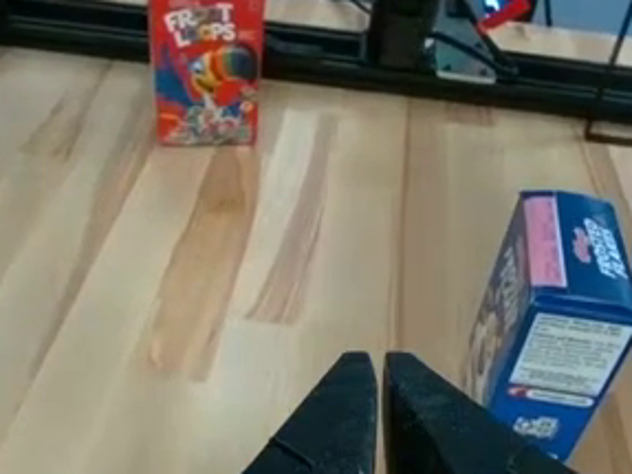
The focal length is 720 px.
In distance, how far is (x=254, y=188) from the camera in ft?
1.651

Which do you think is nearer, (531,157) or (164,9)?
(164,9)

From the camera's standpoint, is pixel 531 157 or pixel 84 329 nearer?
pixel 84 329

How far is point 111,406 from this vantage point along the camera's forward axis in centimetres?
35.4

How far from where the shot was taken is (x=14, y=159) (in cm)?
50.7

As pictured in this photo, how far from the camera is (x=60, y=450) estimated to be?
0.333 metres

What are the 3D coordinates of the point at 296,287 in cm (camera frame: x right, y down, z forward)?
(-1.2, 3.1, 42.9)

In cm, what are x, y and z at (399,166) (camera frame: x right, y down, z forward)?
(6.3, -5.2, 53.6)

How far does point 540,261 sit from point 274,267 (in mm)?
201

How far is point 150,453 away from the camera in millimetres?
335

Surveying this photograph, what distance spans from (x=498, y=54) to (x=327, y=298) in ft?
1.073

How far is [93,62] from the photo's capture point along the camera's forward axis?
0.624m

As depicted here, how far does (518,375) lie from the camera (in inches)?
11.27

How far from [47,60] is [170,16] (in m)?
0.204

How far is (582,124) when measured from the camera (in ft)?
1.986

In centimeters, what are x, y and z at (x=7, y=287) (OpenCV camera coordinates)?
(-17.7, 2.9, 41.1)

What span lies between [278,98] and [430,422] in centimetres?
54.1

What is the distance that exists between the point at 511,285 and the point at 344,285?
0.486ft

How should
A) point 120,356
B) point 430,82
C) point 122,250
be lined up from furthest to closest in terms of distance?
point 430,82
point 122,250
point 120,356

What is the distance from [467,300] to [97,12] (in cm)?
43.7

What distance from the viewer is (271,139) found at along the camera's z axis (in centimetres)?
55.3

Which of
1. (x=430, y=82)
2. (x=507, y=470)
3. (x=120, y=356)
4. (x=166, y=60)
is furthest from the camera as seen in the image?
(x=430, y=82)

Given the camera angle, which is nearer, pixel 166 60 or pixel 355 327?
pixel 355 327
